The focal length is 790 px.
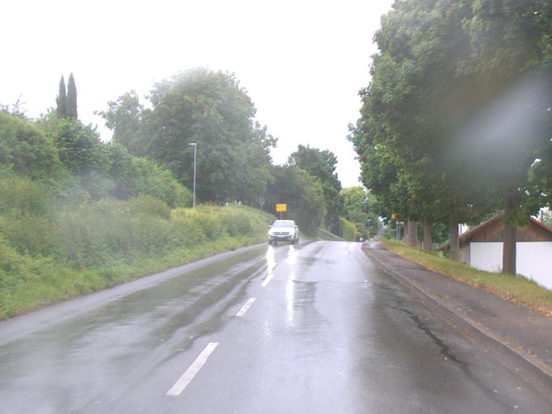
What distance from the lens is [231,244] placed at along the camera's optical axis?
136 feet

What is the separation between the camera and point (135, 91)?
7690 centimetres

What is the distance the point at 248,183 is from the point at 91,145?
98.9 feet

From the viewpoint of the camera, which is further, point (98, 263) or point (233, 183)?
point (233, 183)

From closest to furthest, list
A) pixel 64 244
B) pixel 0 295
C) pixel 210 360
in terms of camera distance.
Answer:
1. pixel 210 360
2. pixel 0 295
3. pixel 64 244

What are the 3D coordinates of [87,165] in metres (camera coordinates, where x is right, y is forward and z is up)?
(-10.45, 44.93, 2.20)

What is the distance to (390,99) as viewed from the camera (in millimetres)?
22040

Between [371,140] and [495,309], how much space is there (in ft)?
129

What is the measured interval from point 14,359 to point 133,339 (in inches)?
320

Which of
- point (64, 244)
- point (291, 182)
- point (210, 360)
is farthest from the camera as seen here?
point (291, 182)

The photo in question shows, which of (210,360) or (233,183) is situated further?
(233,183)

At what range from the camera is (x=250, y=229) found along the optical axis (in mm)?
52844

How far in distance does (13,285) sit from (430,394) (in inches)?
364

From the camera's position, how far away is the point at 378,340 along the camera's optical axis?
10.4 m

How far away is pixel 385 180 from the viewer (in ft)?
140

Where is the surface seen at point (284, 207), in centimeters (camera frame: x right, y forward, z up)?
(76, 7315, -3)

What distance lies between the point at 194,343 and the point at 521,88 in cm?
761

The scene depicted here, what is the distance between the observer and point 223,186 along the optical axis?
72553 mm

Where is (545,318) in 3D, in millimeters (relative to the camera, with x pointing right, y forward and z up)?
(4195, 11935, -1648)

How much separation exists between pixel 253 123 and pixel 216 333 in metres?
67.3

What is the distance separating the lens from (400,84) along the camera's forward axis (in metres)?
21.7

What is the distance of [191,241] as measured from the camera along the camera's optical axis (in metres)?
34.6

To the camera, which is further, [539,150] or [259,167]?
[259,167]
